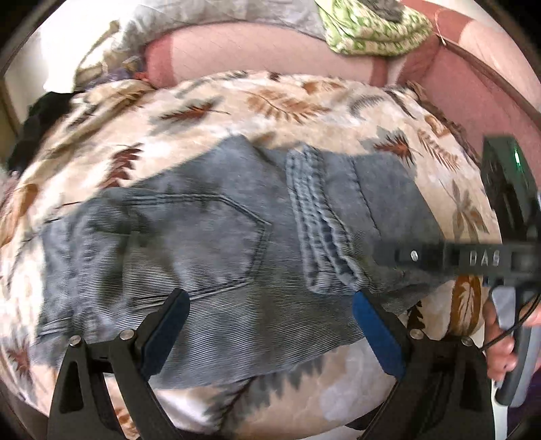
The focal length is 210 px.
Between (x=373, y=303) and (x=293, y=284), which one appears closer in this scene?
(x=373, y=303)

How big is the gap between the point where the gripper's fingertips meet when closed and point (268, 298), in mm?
24

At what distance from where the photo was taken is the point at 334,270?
163 millimetres

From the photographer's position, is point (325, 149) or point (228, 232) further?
point (325, 149)

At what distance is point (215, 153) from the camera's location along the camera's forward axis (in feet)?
0.735

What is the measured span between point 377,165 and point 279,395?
27.2cm

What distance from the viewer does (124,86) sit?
0.354m

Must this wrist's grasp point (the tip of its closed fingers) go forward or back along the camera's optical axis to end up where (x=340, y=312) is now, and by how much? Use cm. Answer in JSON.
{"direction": "forward", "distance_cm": 2.1}

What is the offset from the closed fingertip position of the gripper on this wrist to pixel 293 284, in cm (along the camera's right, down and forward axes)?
(2.0, 0.7, 3.3)

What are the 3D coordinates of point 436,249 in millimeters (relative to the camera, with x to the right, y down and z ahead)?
(107, 10, 101)

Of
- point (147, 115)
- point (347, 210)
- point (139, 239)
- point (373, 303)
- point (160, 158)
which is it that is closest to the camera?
point (373, 303)

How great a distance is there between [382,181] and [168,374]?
0.919 ft

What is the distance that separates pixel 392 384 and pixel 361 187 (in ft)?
0.714

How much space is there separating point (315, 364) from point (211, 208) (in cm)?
17.0

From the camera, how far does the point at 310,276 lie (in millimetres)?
169

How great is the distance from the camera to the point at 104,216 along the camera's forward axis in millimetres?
150

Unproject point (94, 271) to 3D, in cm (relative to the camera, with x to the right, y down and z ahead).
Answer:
(-14.1, 3.1, 12.1)

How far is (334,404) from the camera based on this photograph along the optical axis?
12.8 centimetres

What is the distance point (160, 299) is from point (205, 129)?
261 millimetres

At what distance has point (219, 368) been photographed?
104 mm

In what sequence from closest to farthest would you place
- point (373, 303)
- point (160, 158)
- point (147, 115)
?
point (373, 303) < point (160, 158) < point (147, 115)

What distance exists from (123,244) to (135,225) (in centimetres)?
2.6

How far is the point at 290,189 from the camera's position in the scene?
0.705ft

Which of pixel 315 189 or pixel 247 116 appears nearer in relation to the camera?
pixel 315 189

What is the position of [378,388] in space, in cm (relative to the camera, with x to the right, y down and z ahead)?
(10.2, 14.6, 13.3)

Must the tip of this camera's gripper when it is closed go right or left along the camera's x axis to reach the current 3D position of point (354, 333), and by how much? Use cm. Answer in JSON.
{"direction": "right", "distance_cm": 6.5}

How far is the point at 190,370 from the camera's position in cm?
10.0
